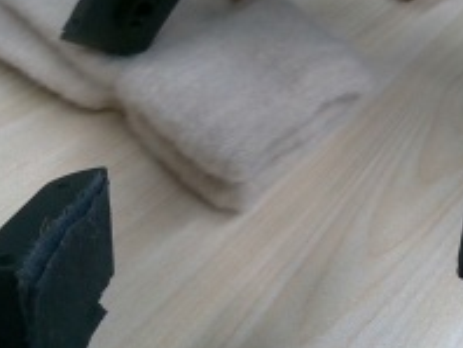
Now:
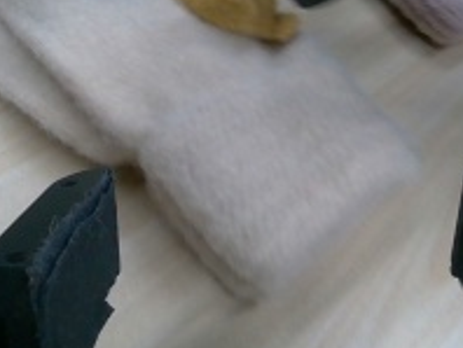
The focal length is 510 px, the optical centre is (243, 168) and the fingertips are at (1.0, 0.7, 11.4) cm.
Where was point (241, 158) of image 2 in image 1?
[203, 77]
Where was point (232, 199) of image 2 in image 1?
[198, 109]
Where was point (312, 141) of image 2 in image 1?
[267, 60]
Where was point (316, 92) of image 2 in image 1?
[272, 23]
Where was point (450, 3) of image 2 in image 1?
out of view
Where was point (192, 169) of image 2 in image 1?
[161, 88]
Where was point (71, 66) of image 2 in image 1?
[52, 20]
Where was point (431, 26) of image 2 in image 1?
out of view
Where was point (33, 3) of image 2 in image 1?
out of view
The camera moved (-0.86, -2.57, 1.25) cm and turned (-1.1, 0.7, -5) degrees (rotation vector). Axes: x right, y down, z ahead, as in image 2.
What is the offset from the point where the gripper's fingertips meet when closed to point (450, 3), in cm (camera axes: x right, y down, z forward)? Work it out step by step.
In image 1: out of view, so can't triangulate
Depth by eye ≈ 24.0 cm
Right of the camera = (x − centre x) × depth ÷ focal length = (450 − 243) × 24.0 ÷ 510 = 9.7 cm
Down from the camera = (y − centre y) × depth ÷ focal length = (3 − 168) × 24.0 ÷ 510 = -7.8 cm
From the fingertips = (right, down, depth) − fingertips = (9.7, -7.8, 24.0) − (1.0, 0.7, 11.4) = (8.7, -8.5, 12.6) cm
Between the fingers? no
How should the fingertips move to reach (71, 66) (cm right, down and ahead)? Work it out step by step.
In image 1: (52, 20)
Lens distortion: small
Without the rotation = (52, 20) rotated by (1.1, -0.7, 5) degrees = (58, -8)
Disparity in y = -8 − 66 = -74 px
Pixels from centre = -8 − 168 = -176 px
Depth = (focal length × move down − pixels from centre × move ahead) ÷ disparity = (510 × (-2.57) − (-176) × 1.25) ÷ (-74) = (-1310.7 − (-220)) ÷ (-74) = -1090.7 ÷ (-74) = 14.7 cm
Right of the camera = (x − centre x) × depth ÷ focal length = (71 − 243) × 14.7 ÷ 510 = -5.0 cm
Down from the camera = (y − centre y) × depth ÷ focal length = (66 − 168) × 14.7 ÷ 510 = -2.9 cm
From the fingertips = (right, down, depth) − fingertips = (-5.0, -2.9, 14.7) − (1.0, 0.7, 11.4) = (-6.0, -3.6, 3.3) cm
Between the fingers? no
